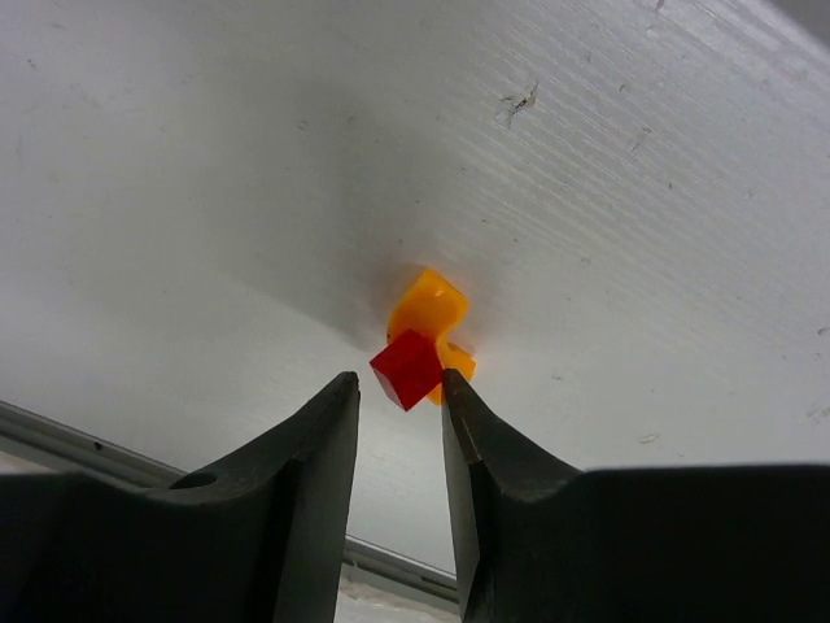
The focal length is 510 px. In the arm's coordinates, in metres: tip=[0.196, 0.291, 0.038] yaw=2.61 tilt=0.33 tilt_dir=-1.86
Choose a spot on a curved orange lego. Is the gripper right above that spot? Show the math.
Curved orange lego: at (431, 308)
Spot straight below the gripper: (399, 381)
Gap right in the image ≈ 0.008 m
Gap up in the image ≈ 0.020 m
Image right, in the arm's axes = (cos(yaw), sin(yaw)) = (cos(2.61), sin(2.61)) = (-0.862, 0.507)
Image up, in the arm's axes = (-sin(yaw), cos(yaw)) = (-0.507, -0.862)
Move = gap right × image right + gap up × image up = 0.008 × (-0.862, 0.507) + 0.020 × (-0.507, -0.862) = (-0.017, -0.013) m
Goal = tip + move = (0.196, 0.291) + (-0.017, -0.013) = (0.179, 0.278) m
Distance to move = √((-0.017)² + (-0.013)²) = 0.021 m
Lined up (within 0.02 m)? 0.021 ≥ 0.02, so no
